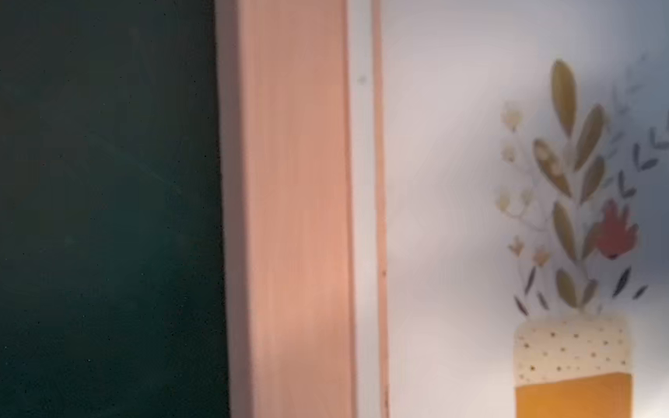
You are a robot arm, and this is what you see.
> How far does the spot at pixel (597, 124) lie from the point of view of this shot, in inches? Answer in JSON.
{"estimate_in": 4.5}
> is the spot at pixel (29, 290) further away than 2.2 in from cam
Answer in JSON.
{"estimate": true}
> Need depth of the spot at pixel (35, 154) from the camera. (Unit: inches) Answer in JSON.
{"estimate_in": 3.3}
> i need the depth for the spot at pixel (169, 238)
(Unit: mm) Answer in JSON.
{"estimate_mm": 89}
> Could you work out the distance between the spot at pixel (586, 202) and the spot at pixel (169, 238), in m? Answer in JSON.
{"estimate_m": 0.084}
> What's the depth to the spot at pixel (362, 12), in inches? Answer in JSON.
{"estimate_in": 3.5}
